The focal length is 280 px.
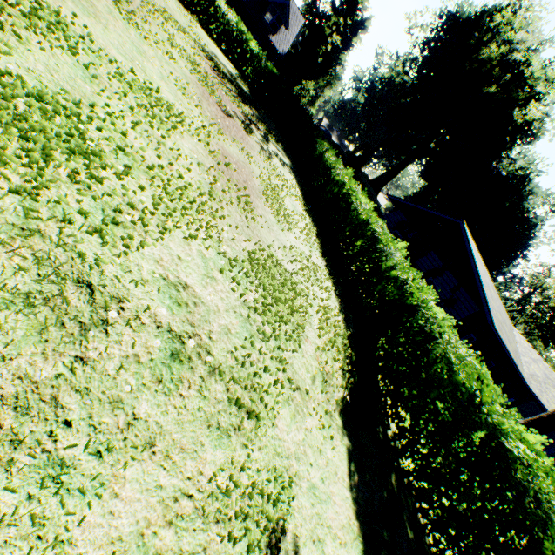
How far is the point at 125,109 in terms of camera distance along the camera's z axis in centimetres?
555

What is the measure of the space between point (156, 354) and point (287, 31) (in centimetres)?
3999

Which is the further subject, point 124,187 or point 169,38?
point 169,38

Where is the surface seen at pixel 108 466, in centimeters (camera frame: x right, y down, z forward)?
(-172, 192, 283)

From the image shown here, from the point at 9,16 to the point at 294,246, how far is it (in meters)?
7.07

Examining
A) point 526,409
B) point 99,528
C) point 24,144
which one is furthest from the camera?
point 526,409

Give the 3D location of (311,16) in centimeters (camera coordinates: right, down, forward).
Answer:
(637, -4883, 5231)

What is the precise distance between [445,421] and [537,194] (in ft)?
160

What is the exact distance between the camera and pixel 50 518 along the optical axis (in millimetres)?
2354

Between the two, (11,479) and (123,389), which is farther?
(123,389)

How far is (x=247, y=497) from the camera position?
382 cm

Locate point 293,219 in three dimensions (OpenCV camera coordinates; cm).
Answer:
(57, -213, 1017)

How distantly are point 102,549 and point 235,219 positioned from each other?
548 centimetres

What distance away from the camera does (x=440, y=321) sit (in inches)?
315

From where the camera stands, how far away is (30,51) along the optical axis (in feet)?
14.4

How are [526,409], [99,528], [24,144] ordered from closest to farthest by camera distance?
[99,528] < [24,144] < [526,409]

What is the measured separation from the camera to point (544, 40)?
34799 mm

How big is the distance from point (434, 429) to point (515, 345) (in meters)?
19.7

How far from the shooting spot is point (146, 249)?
380 centimetres

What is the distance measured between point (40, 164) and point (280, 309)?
423cm

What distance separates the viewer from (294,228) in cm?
967

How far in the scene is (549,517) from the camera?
4970 mm

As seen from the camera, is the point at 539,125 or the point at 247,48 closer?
the point at 247,48
